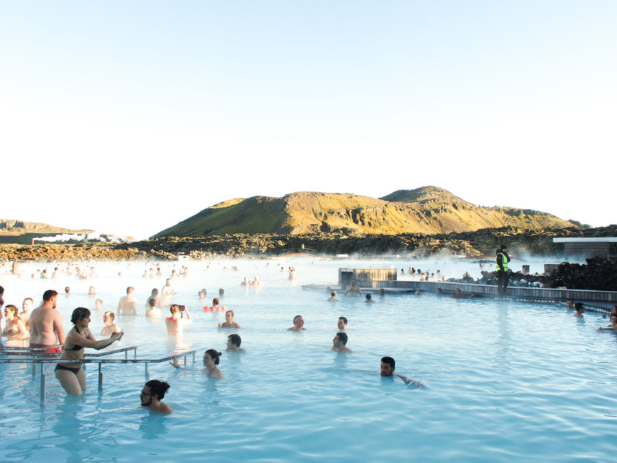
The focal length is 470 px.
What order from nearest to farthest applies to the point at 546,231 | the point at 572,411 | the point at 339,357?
the point at 572,411
the point at 339,357
the point at 546,231

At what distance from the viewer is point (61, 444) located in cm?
482

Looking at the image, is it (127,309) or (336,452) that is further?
(127,309)

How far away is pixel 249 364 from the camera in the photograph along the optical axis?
8231 mm

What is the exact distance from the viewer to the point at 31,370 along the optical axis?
7392mm

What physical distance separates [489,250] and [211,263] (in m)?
31.2

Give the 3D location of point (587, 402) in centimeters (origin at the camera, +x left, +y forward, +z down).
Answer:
(-362, 615, 222)

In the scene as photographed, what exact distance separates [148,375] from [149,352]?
2.15m

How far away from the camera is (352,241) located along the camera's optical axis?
73323mm

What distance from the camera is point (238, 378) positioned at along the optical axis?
7309mm

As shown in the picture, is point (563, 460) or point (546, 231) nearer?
point (563, 460)

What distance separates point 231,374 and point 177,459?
3.01m

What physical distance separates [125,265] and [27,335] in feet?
134

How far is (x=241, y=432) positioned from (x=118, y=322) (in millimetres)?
8381

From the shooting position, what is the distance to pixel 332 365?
818cm

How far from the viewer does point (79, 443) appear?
4.83m

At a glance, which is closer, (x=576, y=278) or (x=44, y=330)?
(x=44, y=330)

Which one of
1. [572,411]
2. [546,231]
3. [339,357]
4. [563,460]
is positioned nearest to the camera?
[563,460]

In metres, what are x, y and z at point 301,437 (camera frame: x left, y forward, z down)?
(0.07, 5.10, 2.23)

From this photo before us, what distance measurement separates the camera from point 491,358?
8.56 m

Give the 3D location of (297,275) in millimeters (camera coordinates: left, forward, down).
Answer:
(809, 33399, 3131)

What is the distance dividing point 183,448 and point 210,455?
12.9 inches

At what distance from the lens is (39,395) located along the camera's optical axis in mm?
6263
